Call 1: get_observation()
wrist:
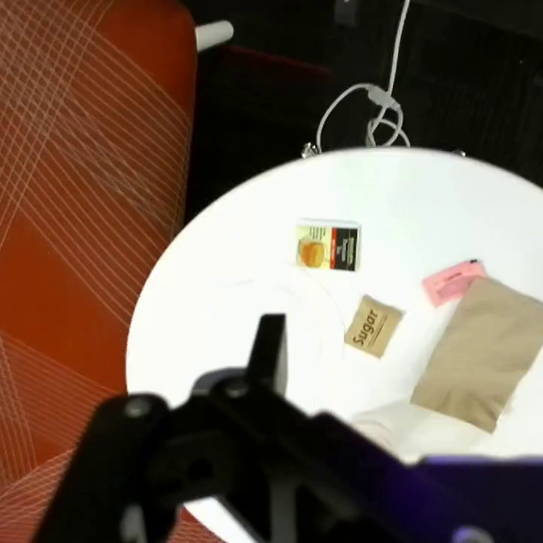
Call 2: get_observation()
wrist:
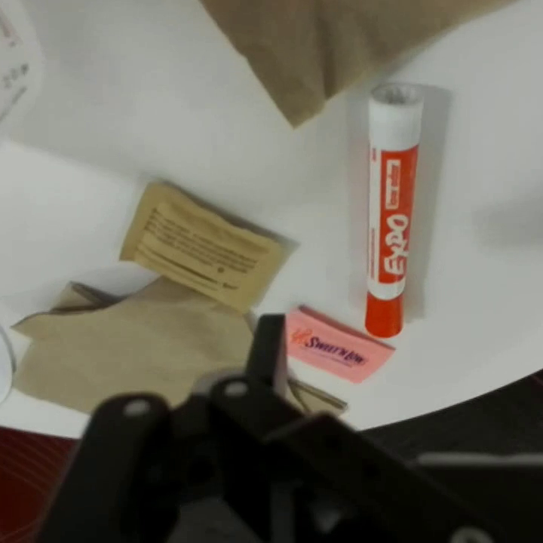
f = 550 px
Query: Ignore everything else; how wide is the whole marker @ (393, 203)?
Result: 0.7 inches
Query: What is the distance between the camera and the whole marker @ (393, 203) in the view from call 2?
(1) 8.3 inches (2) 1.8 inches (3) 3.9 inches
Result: 1
